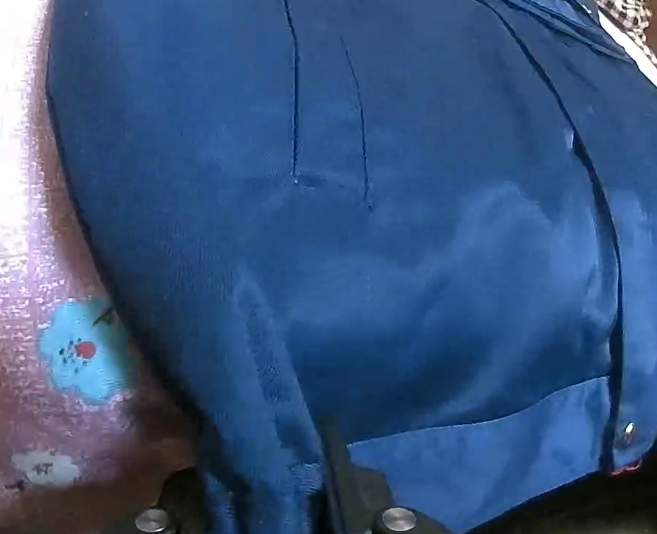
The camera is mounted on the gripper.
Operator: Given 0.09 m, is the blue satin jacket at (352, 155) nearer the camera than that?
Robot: No
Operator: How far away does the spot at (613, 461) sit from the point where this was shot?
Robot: Approximately 0.21 m
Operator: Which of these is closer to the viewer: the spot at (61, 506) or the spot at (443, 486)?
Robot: The spot at (61, 506)
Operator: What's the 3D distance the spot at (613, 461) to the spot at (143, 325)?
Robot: Approximately 0.26 m
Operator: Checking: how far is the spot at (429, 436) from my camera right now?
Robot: Approximately 0.15 m
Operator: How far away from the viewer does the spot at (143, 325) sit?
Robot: Approximately 0.09 m
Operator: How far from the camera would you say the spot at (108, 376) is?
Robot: Approximately 0.10 m
